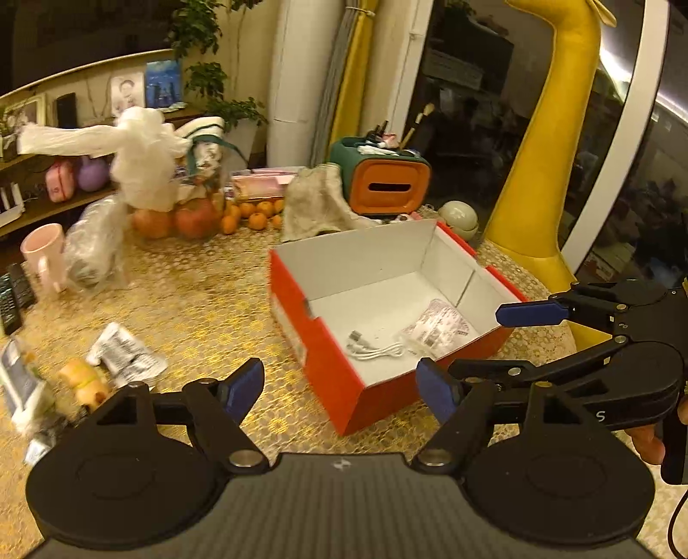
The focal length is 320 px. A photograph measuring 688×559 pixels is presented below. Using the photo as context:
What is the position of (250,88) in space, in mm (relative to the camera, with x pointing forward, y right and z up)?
(1515, -506, 1110)

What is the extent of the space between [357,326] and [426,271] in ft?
0.599

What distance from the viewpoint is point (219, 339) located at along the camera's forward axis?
39.5cm

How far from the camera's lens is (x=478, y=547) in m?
0.034

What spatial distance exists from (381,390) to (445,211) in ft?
1.558

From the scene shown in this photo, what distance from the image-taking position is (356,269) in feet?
1.566

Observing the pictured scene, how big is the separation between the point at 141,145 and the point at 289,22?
1.434 meters

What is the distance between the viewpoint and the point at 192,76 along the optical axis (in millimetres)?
1301

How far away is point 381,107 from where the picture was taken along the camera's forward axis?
150.4 cm

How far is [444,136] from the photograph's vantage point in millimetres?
2325

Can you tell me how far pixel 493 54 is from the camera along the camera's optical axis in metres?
1.839

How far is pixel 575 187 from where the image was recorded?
1361 millimetres

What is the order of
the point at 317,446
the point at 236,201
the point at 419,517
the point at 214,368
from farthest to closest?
the point at 236,201
the point at 214,368
the point at 317,446
the point at 419,517

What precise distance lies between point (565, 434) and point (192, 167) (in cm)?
57.2

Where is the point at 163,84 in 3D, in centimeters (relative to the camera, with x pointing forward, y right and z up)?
(131.7, -98.1, 111.4)

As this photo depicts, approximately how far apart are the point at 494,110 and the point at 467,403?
320.9 cm

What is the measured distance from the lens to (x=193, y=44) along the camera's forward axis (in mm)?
1155

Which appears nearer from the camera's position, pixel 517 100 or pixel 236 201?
pixel 236 201

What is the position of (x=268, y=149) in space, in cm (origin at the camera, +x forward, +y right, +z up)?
(173.8, -42.7, 80.0)

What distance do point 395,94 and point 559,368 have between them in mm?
1678

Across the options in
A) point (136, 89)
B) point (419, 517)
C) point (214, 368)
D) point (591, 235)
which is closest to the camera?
point (419, 517)

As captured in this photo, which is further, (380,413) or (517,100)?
(517,100)
